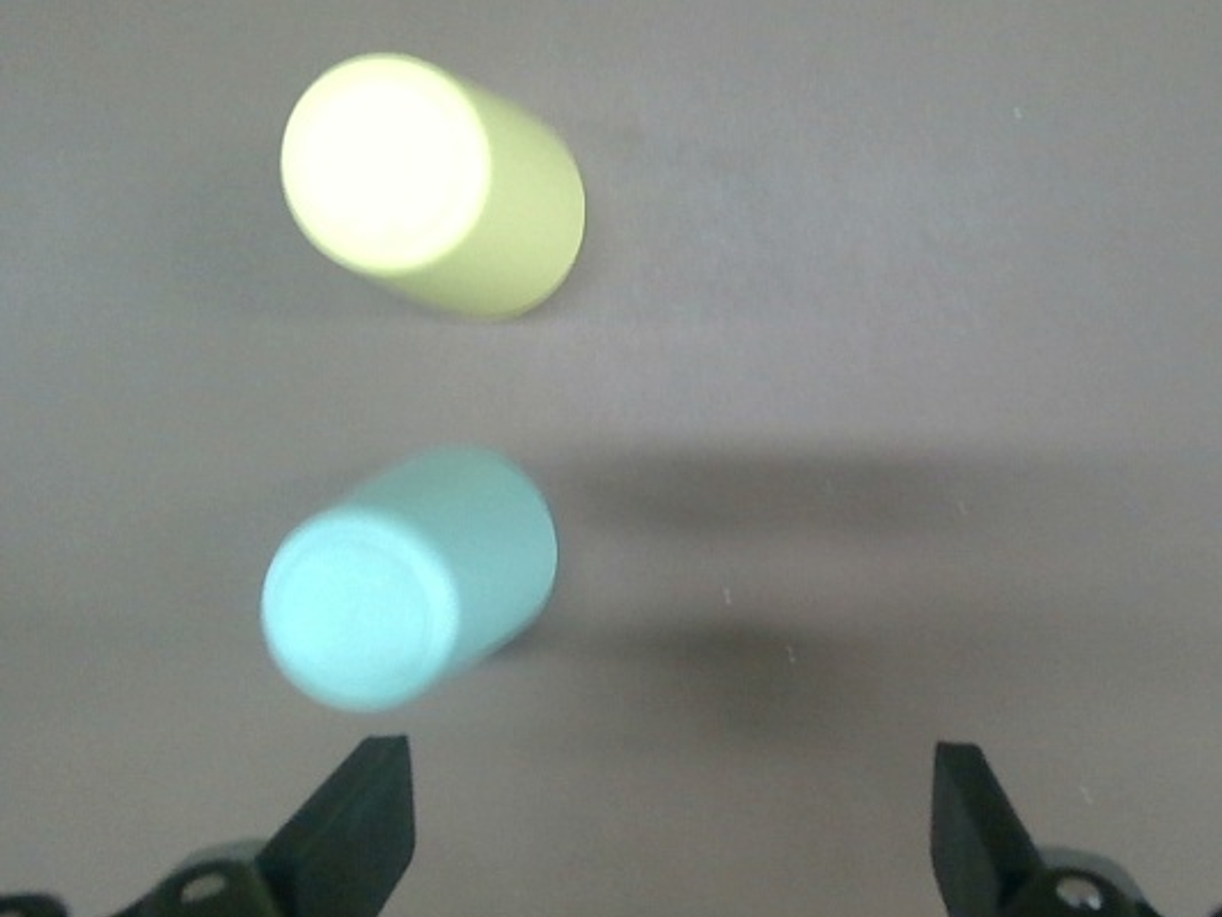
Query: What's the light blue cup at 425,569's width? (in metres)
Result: Roughly 0.060 metres.
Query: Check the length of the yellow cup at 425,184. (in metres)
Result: Roughly 0.099 metres.
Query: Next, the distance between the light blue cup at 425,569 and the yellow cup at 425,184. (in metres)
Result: Roughly 0.103 metres.
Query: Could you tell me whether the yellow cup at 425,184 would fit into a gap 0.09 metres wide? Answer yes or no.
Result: Yes.
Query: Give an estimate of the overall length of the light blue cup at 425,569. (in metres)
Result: Roughly 0.102 metres.
